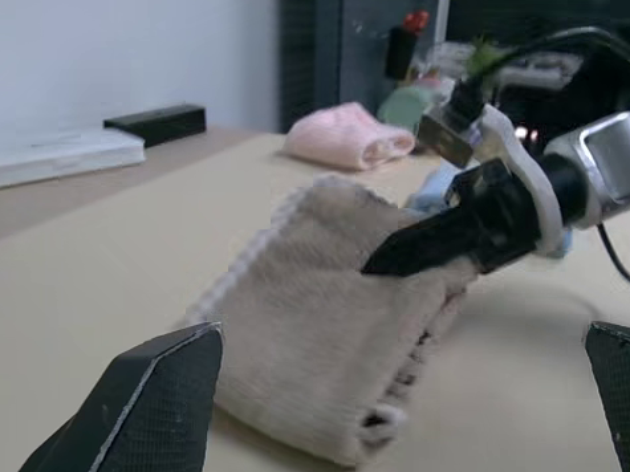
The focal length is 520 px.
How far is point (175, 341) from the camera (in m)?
0.085
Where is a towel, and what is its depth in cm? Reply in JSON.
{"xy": [330, 342], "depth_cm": 27.9}
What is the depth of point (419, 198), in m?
0.505
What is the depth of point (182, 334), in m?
0.090
